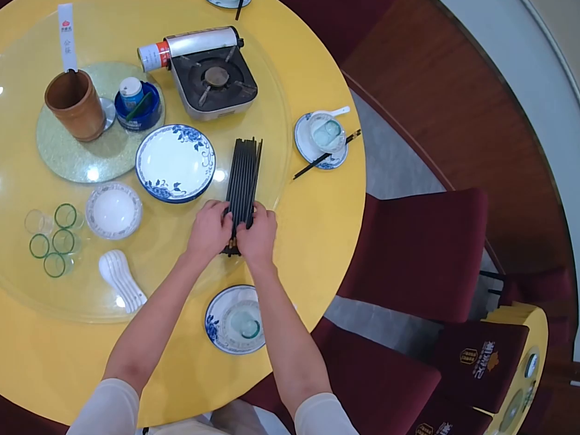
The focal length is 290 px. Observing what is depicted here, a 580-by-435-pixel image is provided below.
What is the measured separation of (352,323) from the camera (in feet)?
5.236

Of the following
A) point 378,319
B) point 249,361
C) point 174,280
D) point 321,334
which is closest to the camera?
point 174,280

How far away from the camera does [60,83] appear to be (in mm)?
364

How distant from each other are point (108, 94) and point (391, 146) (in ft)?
5.795

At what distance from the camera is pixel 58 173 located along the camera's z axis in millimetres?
489

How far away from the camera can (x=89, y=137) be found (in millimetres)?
512

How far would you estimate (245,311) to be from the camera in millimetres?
589

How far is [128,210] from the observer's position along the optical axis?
0.474m

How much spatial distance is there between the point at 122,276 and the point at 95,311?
122 millimetres

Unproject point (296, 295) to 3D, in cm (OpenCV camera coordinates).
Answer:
(2.0, 18.5, 67.4)

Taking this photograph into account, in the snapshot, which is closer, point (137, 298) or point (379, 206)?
point (137, 298)

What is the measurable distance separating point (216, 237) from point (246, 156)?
0.230m

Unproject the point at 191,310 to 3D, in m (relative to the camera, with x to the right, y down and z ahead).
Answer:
(-0.209, 0.202, 0.572)

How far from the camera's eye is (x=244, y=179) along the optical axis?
2.086 feet

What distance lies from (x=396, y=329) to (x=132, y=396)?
1773mm

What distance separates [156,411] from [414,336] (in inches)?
67.50

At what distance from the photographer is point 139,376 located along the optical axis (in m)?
0.323

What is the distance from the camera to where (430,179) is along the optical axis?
1965 mm

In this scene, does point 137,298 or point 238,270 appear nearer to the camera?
point 137,298

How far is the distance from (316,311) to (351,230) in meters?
0.226

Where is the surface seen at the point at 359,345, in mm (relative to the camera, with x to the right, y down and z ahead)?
(250, 419, 880)

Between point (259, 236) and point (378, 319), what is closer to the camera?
point (259, 236)

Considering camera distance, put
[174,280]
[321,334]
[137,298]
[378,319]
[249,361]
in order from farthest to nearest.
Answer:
[378,319], [321,334], [249,361], [137,298], [174,280]
